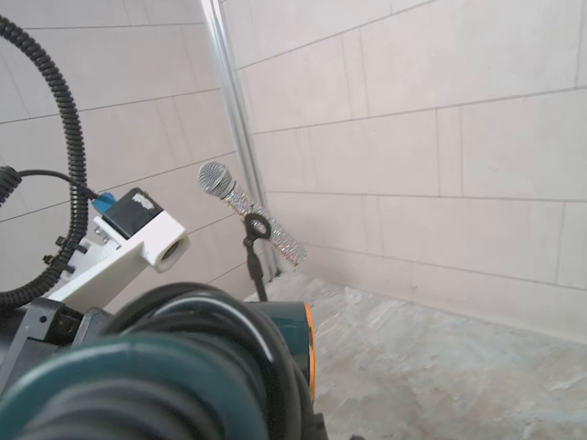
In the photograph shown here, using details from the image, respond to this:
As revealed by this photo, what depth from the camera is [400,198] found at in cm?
64.6

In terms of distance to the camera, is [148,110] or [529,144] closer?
[529,144]

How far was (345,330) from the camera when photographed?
2.005 ft

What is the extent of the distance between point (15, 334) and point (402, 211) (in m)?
0.582

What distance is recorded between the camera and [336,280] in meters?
0.811

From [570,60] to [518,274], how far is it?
287 millimetres

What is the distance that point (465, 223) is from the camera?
566mm

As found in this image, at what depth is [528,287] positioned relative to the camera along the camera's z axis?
1.709 feet

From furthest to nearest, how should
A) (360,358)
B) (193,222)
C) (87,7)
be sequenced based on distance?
(193,222)
(87,7)
(360,358)

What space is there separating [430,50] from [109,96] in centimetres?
58.6

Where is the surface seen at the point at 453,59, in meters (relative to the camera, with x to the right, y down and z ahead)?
(0.233, -0.213, 0.507)

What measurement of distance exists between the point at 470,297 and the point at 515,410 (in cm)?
23.3

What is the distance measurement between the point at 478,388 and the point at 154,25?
0.848 metres

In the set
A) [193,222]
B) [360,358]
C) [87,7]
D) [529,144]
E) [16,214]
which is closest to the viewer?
[529,144]

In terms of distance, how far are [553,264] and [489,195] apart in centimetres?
13.2

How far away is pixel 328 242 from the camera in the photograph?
82.6cm

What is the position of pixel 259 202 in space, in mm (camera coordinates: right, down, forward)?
(-86, -37, 938)

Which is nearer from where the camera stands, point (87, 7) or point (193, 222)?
point (87, 7)

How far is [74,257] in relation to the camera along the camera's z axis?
0.236 meters

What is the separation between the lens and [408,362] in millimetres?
501

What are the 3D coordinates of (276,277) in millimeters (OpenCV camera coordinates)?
(-42, 147, 925)

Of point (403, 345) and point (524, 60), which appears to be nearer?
point (524, 60)

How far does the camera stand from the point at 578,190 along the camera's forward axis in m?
0.440
